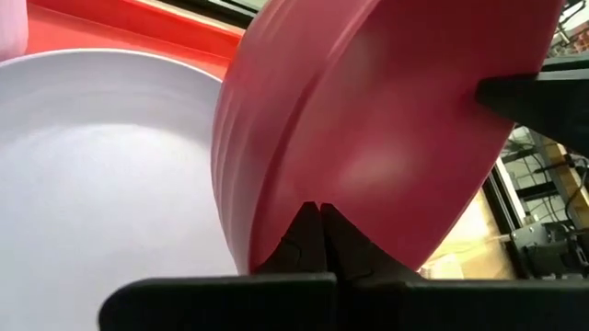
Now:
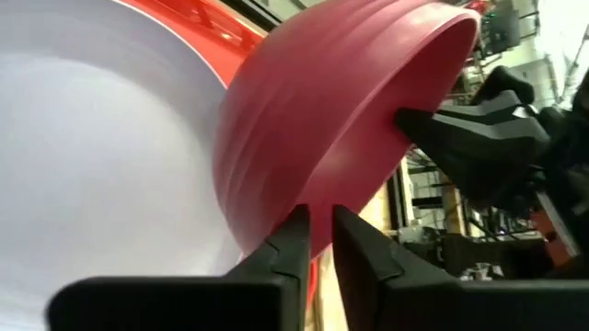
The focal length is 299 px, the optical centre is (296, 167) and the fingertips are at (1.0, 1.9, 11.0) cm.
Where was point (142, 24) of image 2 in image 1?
[150, 65]
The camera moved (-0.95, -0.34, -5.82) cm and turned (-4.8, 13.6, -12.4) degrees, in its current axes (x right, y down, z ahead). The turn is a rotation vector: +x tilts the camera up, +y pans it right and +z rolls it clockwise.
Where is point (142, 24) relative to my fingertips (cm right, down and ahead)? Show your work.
Same point in image 1: (150, 65)
Lens distortion: small
Without the rotation = (150, 65) rotated by (4.8, -13.6, 12.4) degrees = (76, -27)
Shift in x = 76 − 142 = -66 px
Pixels from centre = 76 − 296 = -220 px
Depth = (focal length × move right − pixels from centre × move ahead) / shift = (299 × (-0.95) − (-220) × (-5.82)) / (-66) = (-284.05 − 1280.4) / (-66) = -1564.45 / (-66) = 23.7 cm
Right of the camera ≈ -12.5 cm
Down from the camera ≈ -11.5 cm
Offset = (right, down, depth) − fingertips = (-12.5, -11.5, 23.7) − (1.0, 1.9, 11.0) = (-13.5, -13.4, 12.7) cm
Between the fingers? no
